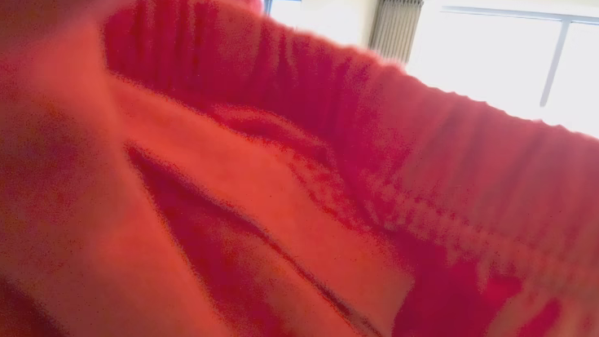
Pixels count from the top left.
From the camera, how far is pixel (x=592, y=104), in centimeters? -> It's 309.7 cm away.
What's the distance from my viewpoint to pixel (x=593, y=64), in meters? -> About 3.107 m.
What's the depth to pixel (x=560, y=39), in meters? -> Depth: 3.227 m.
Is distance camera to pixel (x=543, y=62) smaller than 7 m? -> Yep.
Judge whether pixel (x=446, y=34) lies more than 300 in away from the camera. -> Nope.
